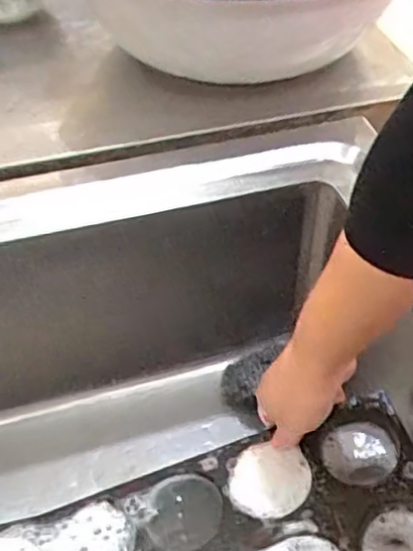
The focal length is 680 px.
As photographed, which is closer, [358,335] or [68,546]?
[358,335]

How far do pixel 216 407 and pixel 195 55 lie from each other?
385 mm

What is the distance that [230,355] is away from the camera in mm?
779

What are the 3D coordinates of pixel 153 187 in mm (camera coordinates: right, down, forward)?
(-49, -82, 631)

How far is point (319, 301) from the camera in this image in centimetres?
47.0

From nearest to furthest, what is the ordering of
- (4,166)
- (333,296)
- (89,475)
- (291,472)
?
(333,296)
(291,472)
(4,166)
(89,475)

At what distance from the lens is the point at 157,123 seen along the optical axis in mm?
678

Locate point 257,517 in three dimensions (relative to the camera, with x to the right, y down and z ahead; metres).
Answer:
(0.041, 0.196, 0.548)

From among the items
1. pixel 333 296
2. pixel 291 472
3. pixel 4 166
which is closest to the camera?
pixel 333 296

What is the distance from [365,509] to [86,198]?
14.09 inches

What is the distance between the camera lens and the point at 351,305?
18.32 inches

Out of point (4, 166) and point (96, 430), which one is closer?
point (4, 166)

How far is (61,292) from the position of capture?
0.674 metres

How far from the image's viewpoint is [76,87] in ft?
2.375

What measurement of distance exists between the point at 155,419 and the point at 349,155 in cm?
36.4

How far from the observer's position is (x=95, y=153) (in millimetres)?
653

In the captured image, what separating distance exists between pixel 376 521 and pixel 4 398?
16.01 inches

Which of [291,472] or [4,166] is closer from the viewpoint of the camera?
[291,472]

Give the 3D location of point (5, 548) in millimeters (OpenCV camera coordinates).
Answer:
(-170, 232, 583)

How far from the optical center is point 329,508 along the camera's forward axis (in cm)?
53.7

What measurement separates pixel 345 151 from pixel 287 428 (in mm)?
286

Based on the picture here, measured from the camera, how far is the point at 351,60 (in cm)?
73.0

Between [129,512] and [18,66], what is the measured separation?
19.17 inches
